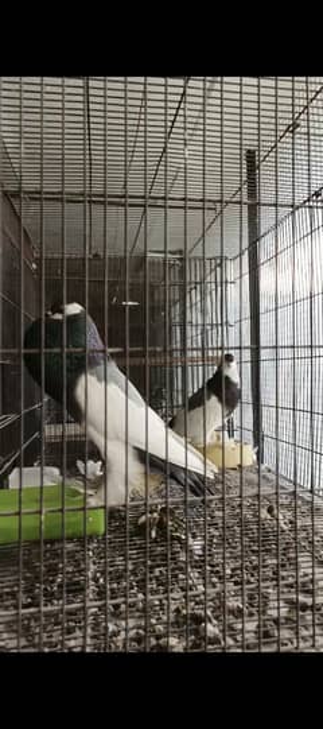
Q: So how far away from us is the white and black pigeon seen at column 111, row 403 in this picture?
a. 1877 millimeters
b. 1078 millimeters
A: b.
